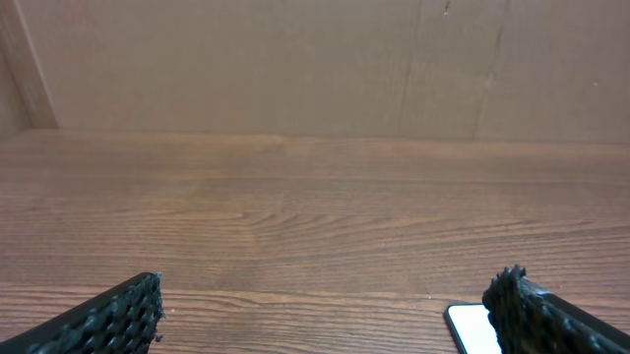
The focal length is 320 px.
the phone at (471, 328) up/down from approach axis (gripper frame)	6.1 in down
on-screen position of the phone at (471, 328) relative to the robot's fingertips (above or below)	below
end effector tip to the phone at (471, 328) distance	9.0 in
